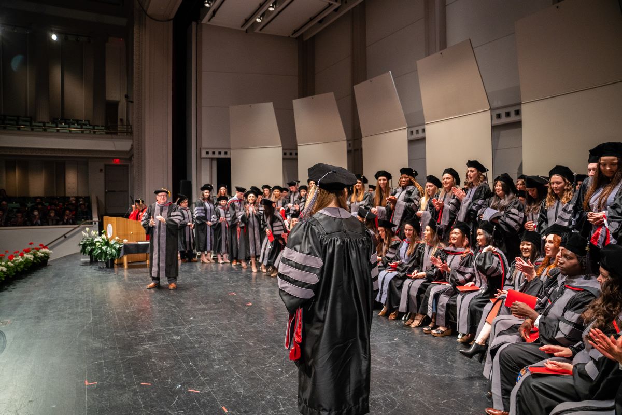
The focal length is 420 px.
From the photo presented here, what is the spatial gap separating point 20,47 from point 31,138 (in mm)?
6123

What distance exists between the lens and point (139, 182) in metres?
16.7

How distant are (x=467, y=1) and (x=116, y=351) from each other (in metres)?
8.97

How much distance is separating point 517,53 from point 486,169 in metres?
2.08

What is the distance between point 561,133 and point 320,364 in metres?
5.74

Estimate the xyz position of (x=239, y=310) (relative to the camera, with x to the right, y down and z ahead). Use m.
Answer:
(-0.99, 1.43, 5.89)

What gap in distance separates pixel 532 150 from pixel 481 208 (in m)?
1.70

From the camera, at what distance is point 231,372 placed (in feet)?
12.1

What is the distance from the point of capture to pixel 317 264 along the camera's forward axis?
2146mm

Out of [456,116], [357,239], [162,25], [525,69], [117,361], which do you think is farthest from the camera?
[162,25]

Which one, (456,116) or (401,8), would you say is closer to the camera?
(456,116)

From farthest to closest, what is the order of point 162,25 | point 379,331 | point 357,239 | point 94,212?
point 94,212 → point 162,25 → point 379,331 → point 357,239

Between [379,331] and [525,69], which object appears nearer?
[379,331]

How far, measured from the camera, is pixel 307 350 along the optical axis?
2.21m

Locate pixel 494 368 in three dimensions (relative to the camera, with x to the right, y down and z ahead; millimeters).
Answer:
(1261, 1101, 2916)

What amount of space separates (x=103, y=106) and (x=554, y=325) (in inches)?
952

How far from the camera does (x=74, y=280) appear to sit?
27.4 feet

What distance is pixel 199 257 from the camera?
38.5ft

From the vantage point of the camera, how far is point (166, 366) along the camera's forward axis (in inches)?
151

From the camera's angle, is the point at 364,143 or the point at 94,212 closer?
the point at 364,143

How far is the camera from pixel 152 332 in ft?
16.0

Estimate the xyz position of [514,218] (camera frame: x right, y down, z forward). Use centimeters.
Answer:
(247, 13, 516)

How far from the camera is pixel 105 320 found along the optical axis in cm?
540
